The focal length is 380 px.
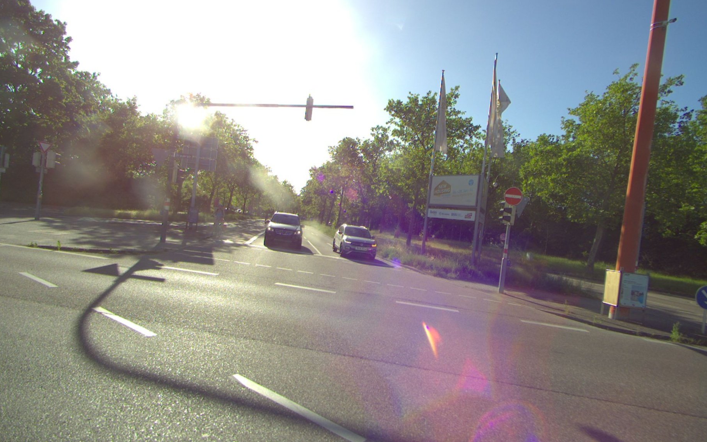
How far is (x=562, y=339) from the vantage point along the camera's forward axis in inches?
278

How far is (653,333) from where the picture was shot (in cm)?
873

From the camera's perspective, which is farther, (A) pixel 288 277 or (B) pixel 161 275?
(A) pixel 288 277

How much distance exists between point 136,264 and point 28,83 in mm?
24464

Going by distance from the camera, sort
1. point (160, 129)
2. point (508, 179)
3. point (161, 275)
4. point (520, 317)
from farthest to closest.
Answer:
1. point (508, 179)
2. point (160, 129)
3. point (520, 317)
4. point (161, 275)

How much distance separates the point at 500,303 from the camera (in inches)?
417

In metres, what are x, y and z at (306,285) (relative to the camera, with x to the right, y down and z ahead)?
(-1.15, 1.53, 9.41)

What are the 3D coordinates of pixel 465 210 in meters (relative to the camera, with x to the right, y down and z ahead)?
(6.15, -0.56, 20.96)

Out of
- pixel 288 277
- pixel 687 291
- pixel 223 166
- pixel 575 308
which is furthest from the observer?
pixel 223 166

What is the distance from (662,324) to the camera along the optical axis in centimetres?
1060

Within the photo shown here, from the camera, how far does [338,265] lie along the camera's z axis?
14.9 m

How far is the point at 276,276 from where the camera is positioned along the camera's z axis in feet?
33.9

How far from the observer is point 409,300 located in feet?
30.2

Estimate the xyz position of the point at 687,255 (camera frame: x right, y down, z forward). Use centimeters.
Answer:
(3252, 323, 3676)

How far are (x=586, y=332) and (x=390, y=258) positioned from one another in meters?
12.3

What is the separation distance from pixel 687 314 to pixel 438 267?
29.2 feet

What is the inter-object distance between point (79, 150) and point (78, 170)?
7111 millimetres

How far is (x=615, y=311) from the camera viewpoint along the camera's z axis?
33.9ft

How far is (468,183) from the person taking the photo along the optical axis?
18.7 m

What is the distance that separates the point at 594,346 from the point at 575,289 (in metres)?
9.20

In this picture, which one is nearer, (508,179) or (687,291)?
(687,291)

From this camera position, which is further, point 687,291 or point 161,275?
point 687,291

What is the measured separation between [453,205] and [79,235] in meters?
16.0
